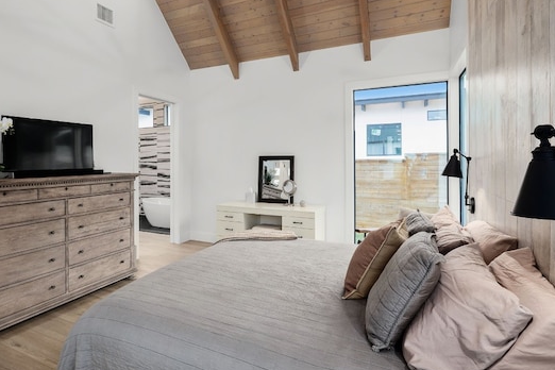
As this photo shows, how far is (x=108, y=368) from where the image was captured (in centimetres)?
136

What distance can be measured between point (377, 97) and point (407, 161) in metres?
0.89

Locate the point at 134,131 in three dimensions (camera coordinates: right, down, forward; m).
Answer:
(-1.81, -0.68, 4.07)

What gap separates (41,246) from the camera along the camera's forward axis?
8.48ft

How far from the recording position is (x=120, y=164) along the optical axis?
12.9ft

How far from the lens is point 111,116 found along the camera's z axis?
3759 mm

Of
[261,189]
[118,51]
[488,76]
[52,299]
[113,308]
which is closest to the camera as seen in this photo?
[113,308]

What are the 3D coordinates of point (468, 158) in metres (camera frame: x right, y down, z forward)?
(1.49, -0.21, 2.74)

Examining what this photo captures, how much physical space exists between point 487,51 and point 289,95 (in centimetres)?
279

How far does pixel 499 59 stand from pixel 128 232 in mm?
3383

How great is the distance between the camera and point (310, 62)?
451cm

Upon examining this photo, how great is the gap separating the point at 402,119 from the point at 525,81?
2.78 m

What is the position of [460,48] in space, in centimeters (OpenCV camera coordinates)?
(171, -129, 322)

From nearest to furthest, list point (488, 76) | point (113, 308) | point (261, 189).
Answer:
1. point (113, 308)
2. point (488, 76)
3. point (261, 189)

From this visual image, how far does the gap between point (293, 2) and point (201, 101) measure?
80.0 inches

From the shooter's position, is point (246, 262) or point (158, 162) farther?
point (158, 162)

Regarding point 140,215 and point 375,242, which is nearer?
point 375,242

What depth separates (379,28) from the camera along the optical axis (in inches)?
160

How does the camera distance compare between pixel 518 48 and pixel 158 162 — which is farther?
pixel 158 162

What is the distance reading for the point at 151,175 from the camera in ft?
22.3

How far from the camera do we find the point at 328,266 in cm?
214

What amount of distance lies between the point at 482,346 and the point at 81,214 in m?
3.00

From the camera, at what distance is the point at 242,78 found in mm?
4919
